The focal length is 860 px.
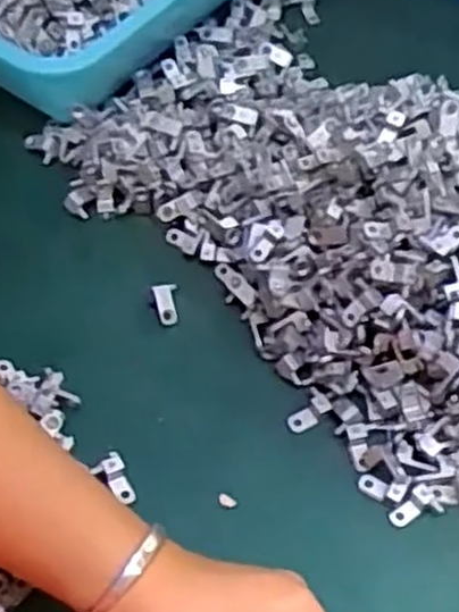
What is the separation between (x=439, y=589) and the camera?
40.5 centimetres

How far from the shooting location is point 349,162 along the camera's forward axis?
0.497 metres

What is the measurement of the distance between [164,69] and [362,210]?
7.58 inches

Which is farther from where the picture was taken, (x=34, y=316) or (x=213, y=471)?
(x=34, y=316)

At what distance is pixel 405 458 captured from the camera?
0.432m

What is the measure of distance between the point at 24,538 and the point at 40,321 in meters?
0.177

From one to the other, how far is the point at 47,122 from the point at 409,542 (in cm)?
35.5

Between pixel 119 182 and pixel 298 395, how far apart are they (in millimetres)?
180

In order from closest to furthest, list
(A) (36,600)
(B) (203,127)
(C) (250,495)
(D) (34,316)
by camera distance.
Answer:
(A) (36,600) < (C) (250,495) < (D) (34,316) < (B) (203,127)

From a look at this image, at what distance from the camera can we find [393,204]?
0.466 metres

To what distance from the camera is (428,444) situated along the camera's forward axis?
431 mm

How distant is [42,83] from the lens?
53.7 centimetres

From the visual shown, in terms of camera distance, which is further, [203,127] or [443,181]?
[203,127]

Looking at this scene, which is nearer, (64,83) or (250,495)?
(250,495)

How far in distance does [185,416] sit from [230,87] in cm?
24.0

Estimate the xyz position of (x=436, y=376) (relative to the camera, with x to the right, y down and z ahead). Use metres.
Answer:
(0.106, 0.036, 0.437)

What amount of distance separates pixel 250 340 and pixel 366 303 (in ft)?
0.231

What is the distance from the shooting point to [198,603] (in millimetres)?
331

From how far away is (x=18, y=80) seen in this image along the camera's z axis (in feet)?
1.810

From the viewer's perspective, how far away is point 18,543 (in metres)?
0.334

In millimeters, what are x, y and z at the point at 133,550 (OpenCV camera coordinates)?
(-38, 98, 339)

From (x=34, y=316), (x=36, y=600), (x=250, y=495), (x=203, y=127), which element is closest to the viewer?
(x=36, y=600)

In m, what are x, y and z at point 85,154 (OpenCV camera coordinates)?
(-0.091, -0.095, 0.554)
